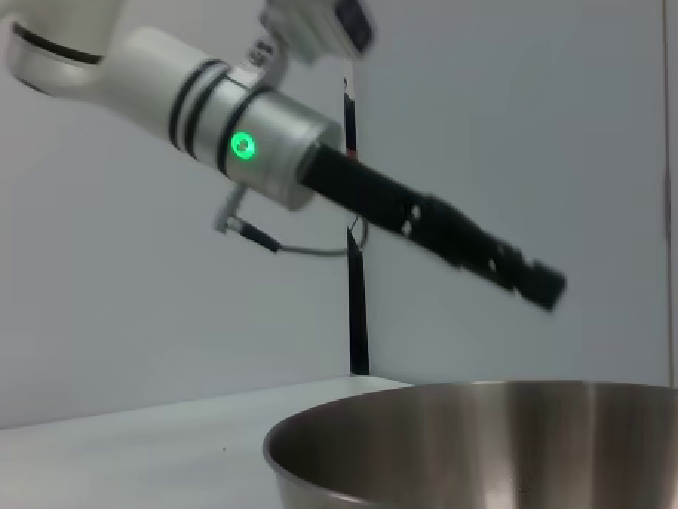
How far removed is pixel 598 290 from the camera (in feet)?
2.50

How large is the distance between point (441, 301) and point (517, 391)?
18.15 inches

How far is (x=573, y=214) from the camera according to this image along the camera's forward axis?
77.3 cm

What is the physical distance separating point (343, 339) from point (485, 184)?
0.901ft

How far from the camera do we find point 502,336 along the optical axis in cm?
85.9

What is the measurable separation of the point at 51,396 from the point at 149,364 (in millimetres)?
101

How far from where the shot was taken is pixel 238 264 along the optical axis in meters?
0.95

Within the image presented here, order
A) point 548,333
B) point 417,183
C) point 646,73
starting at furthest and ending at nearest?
point 417,183 > point 548,333 > point 646,73

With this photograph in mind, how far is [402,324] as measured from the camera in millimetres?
982

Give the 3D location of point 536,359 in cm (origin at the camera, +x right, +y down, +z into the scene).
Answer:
(18.0, 9.7, 82.8)

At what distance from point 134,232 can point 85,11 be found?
1.278ft

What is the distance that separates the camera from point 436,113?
2.951 feet

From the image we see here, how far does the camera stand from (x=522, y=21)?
0.80 m

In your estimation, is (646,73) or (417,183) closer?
(646,73)

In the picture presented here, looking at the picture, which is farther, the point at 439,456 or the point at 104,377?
the point at 104,377

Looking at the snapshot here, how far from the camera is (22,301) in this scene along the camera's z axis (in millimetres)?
830

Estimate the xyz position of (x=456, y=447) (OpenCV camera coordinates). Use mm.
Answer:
(60, 100, 463)

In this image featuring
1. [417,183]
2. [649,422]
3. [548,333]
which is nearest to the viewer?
[649,422]

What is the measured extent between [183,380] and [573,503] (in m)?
0.56

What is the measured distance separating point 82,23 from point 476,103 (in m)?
0.43

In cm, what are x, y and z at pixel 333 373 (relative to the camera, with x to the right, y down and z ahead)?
(-0.7, 13.6, 102.6)

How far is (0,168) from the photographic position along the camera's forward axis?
2.670 feet
